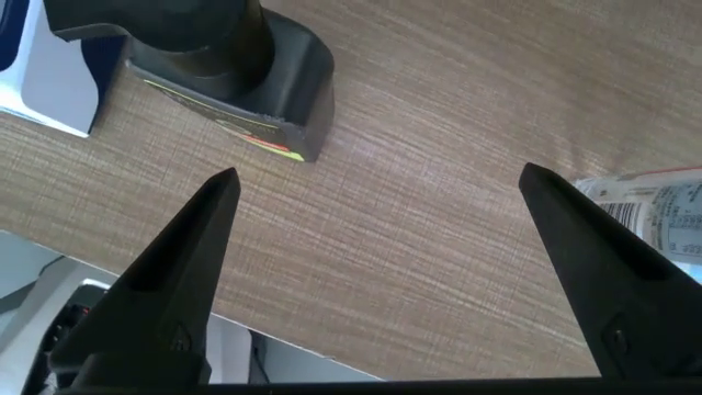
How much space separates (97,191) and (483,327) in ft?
0.793

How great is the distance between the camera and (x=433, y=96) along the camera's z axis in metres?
0.212

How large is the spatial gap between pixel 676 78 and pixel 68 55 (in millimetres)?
340

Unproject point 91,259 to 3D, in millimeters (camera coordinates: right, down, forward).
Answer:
(-148, 36, 202)

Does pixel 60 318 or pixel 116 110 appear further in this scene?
pixel 60 318

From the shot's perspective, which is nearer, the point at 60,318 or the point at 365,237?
the point at 365,237

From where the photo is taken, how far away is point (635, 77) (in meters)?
0.215

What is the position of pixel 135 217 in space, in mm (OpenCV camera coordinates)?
(-123, 12, 203)

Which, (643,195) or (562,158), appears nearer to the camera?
(643,195)

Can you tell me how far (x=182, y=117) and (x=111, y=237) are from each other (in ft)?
0.263

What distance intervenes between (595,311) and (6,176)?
28.4cm

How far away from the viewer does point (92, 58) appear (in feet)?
0.607

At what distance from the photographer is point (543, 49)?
0.697ft

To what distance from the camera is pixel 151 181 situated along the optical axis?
0.670ft

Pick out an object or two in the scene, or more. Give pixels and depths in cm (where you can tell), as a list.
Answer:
- bottle [236,66]: 8.6 cm
- clear printed packet [658,214]

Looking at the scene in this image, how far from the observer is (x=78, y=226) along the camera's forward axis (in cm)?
20.2

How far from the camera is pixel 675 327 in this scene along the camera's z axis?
0.063 metres

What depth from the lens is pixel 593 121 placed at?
0.216m
